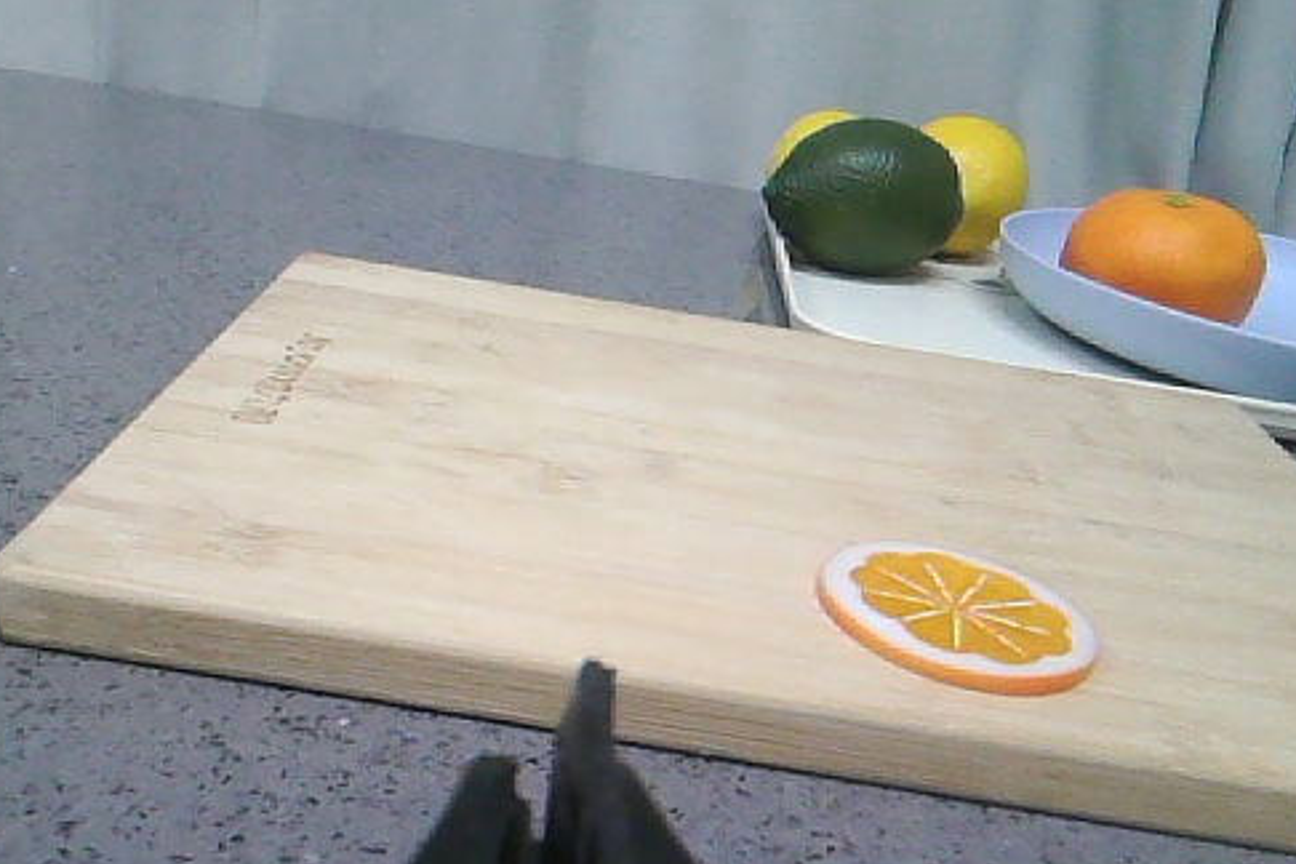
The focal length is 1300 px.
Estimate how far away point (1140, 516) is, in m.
0.352
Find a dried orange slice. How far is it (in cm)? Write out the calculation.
Position in the image: (958, 614)
Endpoints: (822, 575), (1090, 664)
Size in the image = √((1090 - 822)² + (664 - 575)²) = 282 px
Physical size ≈ 5.7 cm
Depth = focal length × physical size / size in the image = 1300 × 5.7 / 282 = 26.3 cm
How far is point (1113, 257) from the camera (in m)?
0.510
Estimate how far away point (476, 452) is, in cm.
32.9
